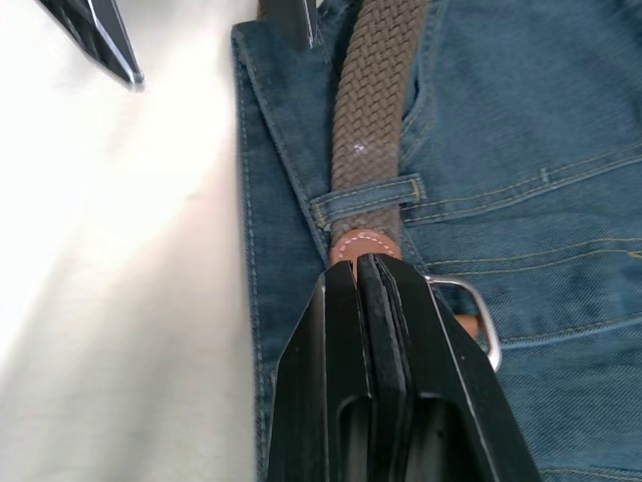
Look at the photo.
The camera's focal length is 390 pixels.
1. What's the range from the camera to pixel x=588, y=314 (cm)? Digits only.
16
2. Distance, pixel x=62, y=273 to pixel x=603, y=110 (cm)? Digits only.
28
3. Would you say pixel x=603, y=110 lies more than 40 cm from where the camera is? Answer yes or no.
No
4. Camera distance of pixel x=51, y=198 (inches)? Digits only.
7
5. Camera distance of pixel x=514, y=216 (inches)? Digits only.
7
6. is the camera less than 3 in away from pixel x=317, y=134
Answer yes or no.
No
